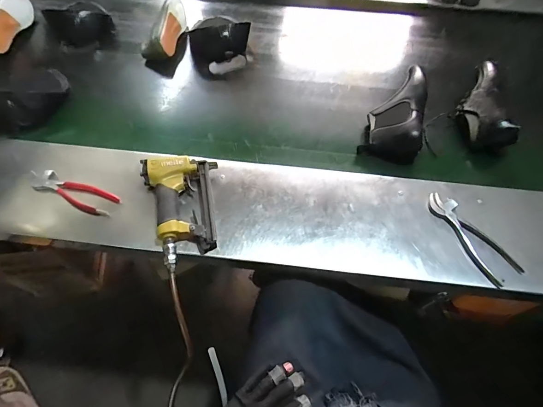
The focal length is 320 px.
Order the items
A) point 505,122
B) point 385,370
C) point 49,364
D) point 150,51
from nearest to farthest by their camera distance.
point 385,370
point 505,122
point 150,51
point 49,364

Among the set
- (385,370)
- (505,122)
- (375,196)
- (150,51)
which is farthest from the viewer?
(150,51)

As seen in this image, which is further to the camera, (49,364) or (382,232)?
(49,364)

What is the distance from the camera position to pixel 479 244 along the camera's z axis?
0.580m

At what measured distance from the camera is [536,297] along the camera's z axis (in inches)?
23.10

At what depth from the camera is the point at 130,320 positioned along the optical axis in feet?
3.941

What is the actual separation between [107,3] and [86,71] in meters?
0.339

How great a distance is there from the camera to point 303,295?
58.3 cm

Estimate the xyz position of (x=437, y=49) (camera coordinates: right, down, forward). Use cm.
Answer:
(47.9, -44.4, 93.3)

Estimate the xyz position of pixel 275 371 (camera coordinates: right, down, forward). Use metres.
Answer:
(0.006, 0.266, 0.511)

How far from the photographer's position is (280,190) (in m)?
0.652

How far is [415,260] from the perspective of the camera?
1.913ft

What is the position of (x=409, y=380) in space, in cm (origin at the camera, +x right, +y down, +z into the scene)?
(24.4, 31.3, 57.0)

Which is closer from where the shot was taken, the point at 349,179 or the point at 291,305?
the point at 291,305

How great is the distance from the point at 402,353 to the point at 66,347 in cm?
114.3

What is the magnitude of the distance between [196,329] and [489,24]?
4.543 feet

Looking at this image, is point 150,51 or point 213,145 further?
point 150,51

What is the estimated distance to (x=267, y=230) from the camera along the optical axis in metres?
0.607

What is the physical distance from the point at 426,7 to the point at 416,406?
1260 millimetres

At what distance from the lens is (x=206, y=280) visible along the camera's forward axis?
1.241m

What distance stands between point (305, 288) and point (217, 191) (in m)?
0.249

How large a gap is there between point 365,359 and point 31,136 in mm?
894

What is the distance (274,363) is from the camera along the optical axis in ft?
1.701
